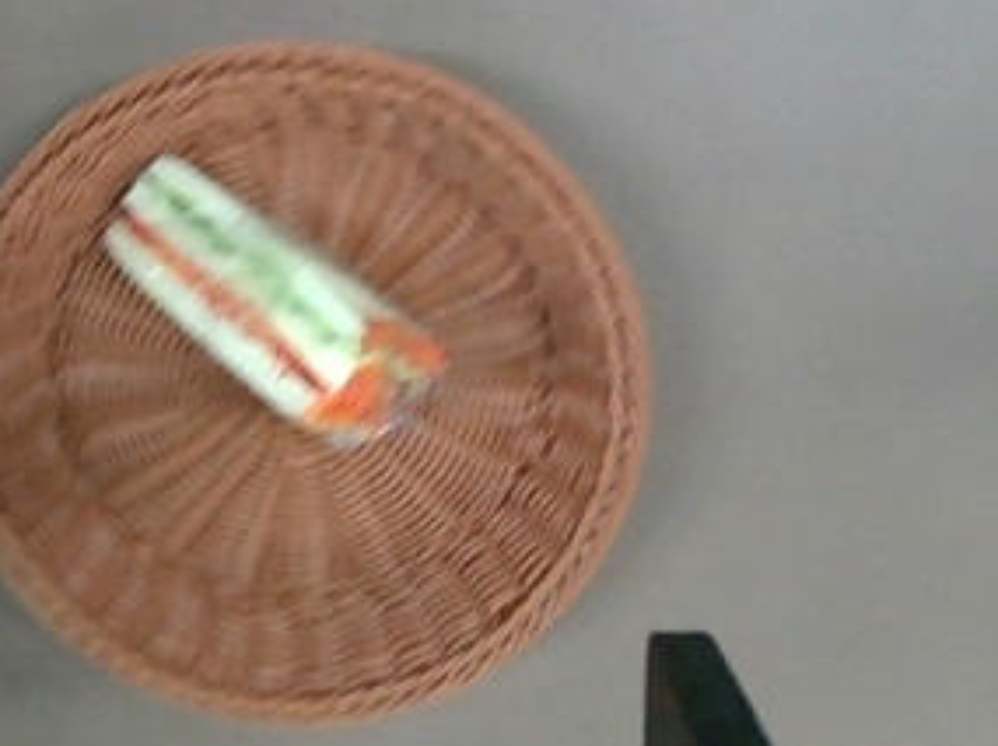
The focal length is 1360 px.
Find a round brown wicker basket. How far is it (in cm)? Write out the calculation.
Position in the image: (257, 569)
Edge pixels: (295, 47), (295, 719)
Size in the image = 719 - 47 = 672 px
True size ≈ 28.6 cm
Depth = focal length · true size / size in the image = 1360 · 28.6 / 672 = 57.9 cm
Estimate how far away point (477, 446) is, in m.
0.610
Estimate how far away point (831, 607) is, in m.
0.639
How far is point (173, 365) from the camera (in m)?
0.603
